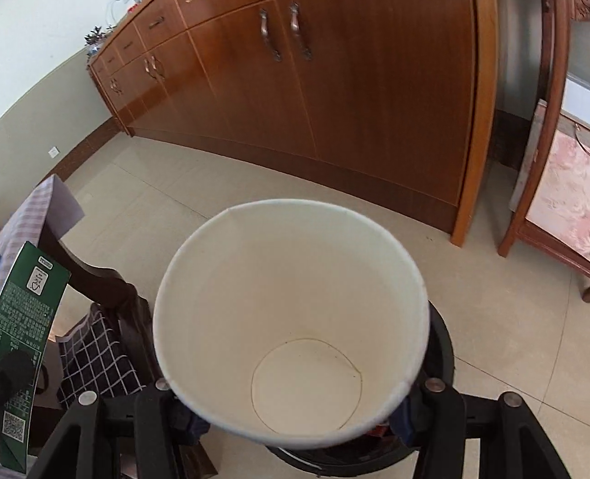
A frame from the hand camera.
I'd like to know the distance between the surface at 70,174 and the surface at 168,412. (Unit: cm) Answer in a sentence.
Measured point to point, the surface at 70,174 and the surface at 168,412 are 291.3 centimetres apart.
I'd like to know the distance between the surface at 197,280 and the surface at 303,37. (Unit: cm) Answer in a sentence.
Measured point to point, the surface at 197,280 and the surface at 303,37 are 57.6 centimetres apart.
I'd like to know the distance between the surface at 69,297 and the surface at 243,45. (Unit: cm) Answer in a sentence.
Measured point to point, the surface at 69,297 and the surface at 243,45 are 110.0 centimetres apart.
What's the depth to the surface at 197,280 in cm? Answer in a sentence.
Seen from the camera, the surface at 197,280 lies at a depth of 8.4 centimetres.
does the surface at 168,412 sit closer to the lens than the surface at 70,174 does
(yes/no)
Yes
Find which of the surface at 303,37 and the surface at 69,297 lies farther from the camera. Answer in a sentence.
For the surface at 303,37 versus the surface at 69,297, the deeper object is the surface at 69,297.
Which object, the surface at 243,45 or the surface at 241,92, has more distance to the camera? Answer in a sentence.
Of the surface at 243,45 and the surface at 241,92, the one sitting further away is the surface at 241,92.
